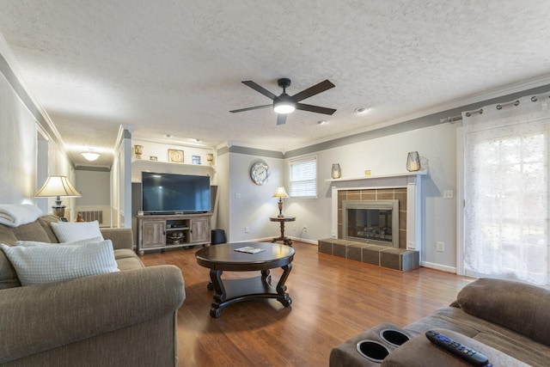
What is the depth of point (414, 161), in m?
3.818
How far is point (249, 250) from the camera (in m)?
2.760
